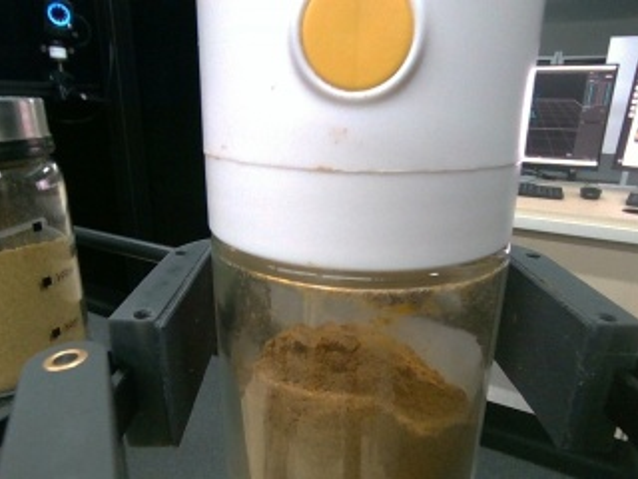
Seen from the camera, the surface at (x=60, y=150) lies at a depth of 1.147 m.
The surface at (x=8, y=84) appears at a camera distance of 1.024 m.
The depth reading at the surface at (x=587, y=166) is 1.474 m.
